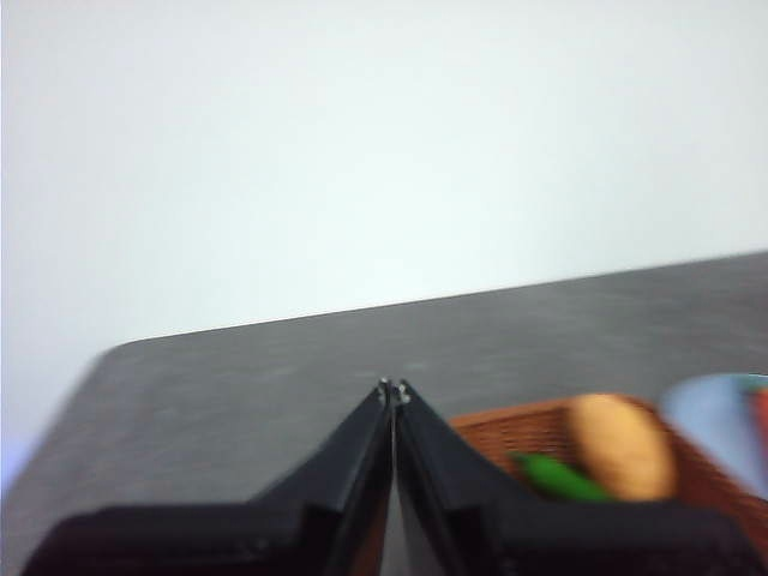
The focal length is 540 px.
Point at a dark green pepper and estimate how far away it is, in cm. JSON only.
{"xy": [563, 479], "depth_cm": 42.3}
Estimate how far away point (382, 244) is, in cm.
80.6
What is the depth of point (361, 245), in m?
0.80
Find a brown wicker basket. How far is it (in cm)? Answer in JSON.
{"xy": [504, 425], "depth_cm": 47.6}
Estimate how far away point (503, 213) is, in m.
0.82
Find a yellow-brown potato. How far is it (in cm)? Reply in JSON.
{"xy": [618, 448], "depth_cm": 42.0}
